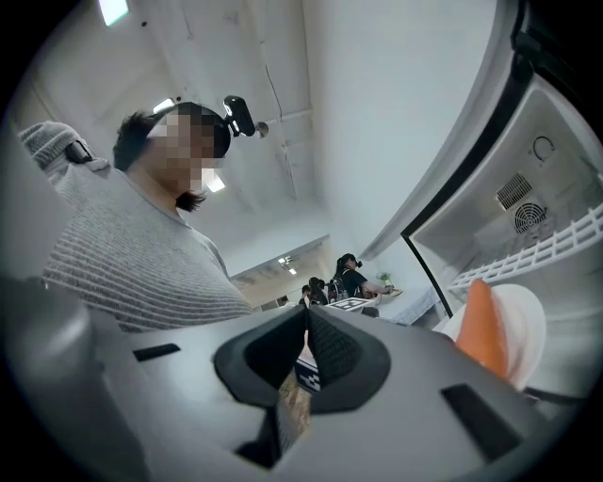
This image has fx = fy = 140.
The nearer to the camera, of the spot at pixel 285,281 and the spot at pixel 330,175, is the spot at pixel 330,175.
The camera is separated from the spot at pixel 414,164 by 0.69 meters.
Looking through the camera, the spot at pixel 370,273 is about 2.07 meters away.
